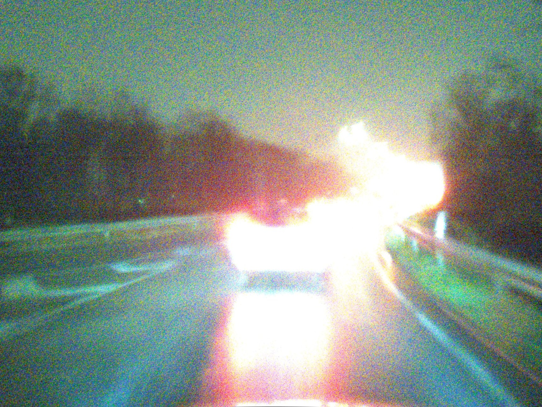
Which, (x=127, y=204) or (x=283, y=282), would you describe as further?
(x=127, y=204)

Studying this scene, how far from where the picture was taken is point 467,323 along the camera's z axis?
6956 millimetres

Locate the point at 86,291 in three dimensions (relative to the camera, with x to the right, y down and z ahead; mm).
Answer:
(-3221, 1462, 9541)

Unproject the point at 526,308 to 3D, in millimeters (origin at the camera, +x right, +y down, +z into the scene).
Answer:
(3514, 1381, 7538)

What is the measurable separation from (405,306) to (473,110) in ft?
176

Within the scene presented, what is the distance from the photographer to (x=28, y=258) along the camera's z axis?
15.7 m

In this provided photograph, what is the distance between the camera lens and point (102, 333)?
6544 millimetres

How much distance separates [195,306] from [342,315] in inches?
85.5

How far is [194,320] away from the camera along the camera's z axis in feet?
23.2

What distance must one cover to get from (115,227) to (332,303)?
15.8 m

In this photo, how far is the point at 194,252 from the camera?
17034 mm

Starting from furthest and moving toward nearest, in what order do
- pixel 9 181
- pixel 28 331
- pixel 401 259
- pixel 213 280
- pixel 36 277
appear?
pixel 9 181 > pixel 401 259 > pixel 36 277 > pixel 213 280 > pixel 28 331

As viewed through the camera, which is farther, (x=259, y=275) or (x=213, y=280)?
(x=213, y=280)

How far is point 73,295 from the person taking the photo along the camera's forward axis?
9.32 meters

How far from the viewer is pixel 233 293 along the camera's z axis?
9.42 m

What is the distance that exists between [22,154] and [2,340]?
44.8 m

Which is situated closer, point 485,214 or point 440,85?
point 485,214

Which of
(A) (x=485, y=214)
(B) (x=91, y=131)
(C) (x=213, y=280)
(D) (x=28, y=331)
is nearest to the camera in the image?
(D) (x=28, y=331)

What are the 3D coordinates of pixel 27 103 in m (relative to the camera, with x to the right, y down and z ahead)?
(-20.05, -7.82, 45.01)

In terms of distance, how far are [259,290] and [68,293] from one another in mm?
3280

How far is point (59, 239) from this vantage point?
1946 centimetres

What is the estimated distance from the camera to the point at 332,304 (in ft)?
27.3

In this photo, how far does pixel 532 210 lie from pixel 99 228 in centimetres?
1562
